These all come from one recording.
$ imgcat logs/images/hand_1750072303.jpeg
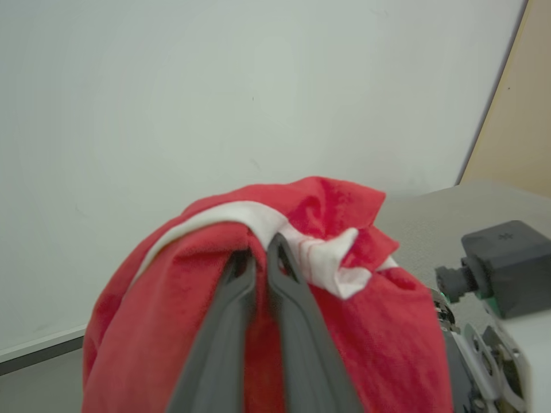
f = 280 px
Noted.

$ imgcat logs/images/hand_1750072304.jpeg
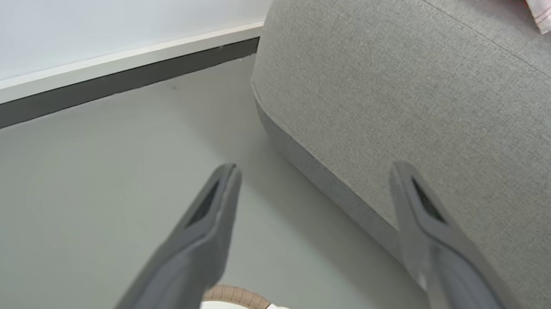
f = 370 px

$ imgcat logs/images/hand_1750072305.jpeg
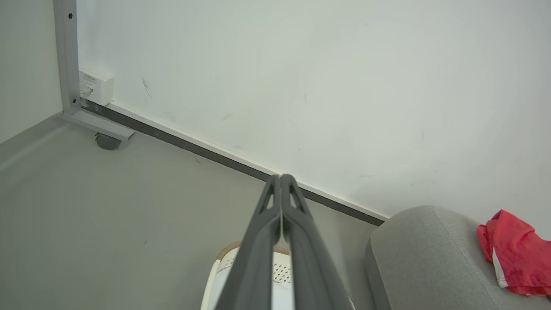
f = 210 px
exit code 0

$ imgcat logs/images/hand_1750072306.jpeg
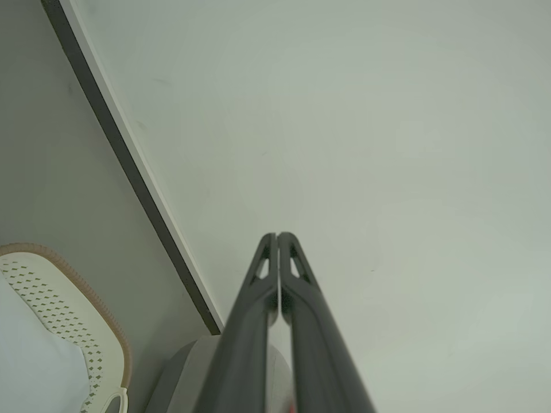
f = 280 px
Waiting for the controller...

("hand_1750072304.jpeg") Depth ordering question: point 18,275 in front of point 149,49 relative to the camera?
Yep
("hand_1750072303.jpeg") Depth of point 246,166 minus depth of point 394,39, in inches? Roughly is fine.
-6
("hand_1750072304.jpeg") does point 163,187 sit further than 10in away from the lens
Yep
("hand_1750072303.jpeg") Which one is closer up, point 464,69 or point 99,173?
point 99,173
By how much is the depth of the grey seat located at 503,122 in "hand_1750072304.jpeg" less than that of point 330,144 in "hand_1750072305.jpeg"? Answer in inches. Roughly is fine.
18
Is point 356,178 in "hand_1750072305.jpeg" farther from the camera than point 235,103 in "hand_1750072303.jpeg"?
Yep
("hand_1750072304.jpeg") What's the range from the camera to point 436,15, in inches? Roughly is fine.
13
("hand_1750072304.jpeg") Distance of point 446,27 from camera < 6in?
Nope
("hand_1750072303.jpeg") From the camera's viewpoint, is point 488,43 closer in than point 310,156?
Nope
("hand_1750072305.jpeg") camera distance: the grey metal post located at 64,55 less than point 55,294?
Nope
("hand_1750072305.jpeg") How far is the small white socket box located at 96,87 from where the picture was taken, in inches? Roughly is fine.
24
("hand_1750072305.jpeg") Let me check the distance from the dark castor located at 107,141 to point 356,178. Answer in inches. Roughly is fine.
34
